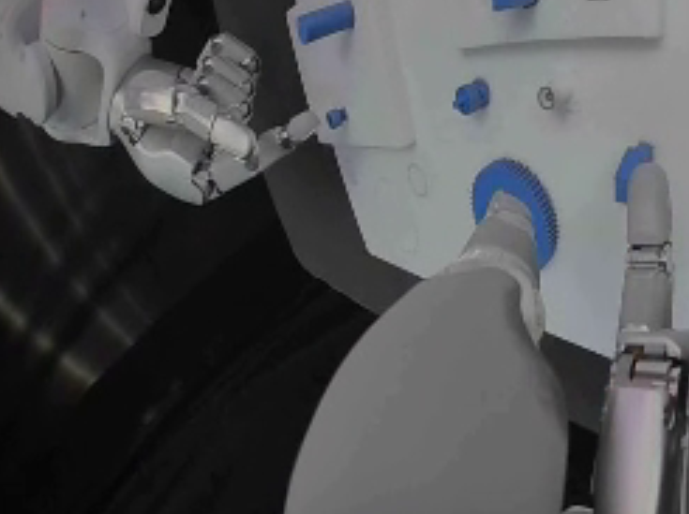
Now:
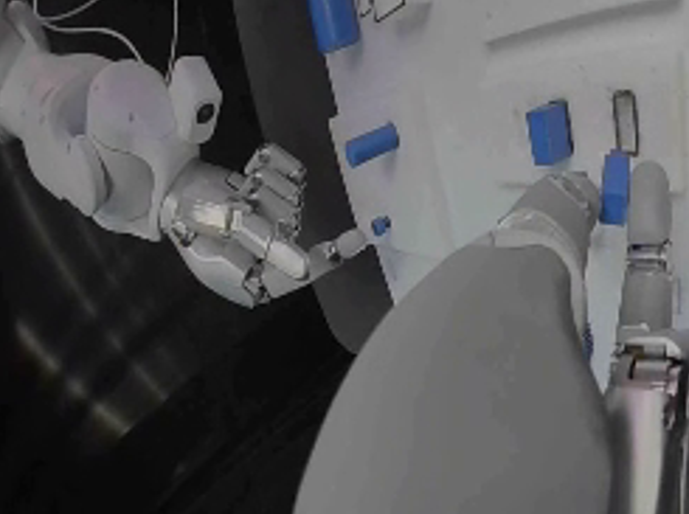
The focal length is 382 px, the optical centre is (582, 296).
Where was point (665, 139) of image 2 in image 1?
out of view
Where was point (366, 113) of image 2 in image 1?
out of view
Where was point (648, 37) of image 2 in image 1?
out of view
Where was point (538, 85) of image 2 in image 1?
out of view
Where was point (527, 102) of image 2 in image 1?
out of view
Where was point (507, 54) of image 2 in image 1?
out of view
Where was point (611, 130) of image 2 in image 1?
out of view
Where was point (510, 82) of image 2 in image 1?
out of view
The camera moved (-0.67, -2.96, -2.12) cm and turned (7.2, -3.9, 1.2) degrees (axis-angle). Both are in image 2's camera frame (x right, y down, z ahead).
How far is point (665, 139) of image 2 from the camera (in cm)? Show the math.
Same point in image 1: out of view, so can't triangulate
Estimated depth ≈ 16.0 cm
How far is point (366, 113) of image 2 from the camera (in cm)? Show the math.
Same point in image 1: out of view, so can't triangulate
Estimated depth ≈ 26.2 cm
